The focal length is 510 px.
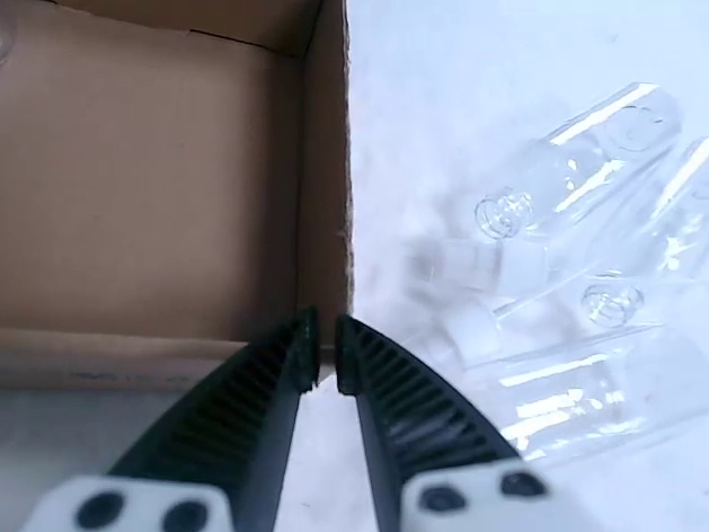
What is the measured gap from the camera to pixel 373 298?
21.4cm

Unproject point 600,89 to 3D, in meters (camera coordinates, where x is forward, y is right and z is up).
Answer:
(0.317, 0.155, 0.111)

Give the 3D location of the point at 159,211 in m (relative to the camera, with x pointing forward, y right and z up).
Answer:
(0.196, -0.074, 0.021)

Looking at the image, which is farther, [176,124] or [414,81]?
[414,81]

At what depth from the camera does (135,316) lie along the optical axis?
178 mm

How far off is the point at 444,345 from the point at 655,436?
106mm

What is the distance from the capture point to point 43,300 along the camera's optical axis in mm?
171

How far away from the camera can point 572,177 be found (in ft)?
0.87

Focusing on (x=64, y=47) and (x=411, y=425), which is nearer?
(x=411, y=425)

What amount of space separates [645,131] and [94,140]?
0.999 ft

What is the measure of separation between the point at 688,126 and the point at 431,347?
0.27 m

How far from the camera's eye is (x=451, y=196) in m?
0.24

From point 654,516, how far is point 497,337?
0.10 metres

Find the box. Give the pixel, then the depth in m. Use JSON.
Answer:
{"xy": [331, 132], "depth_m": 0.178}

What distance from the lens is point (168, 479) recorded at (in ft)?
0.27

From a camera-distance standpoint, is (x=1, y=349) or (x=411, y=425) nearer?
(x=411, y=425)

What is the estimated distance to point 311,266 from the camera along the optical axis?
182mm

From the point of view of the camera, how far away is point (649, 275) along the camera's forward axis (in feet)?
0.82
